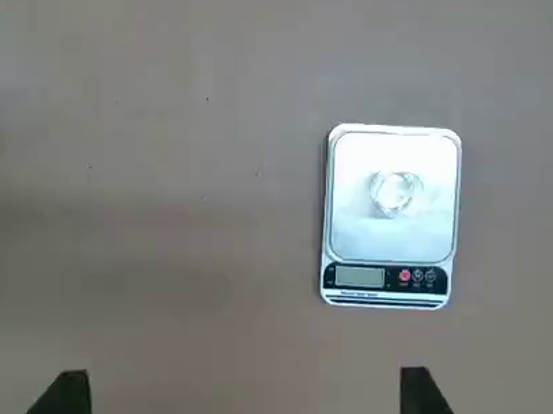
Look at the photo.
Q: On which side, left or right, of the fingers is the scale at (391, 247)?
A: right
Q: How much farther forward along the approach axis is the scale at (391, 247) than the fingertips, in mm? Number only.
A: 414
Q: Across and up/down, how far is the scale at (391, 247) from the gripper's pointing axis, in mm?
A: 130 right, 60 down
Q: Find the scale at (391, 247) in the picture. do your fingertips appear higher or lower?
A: lower
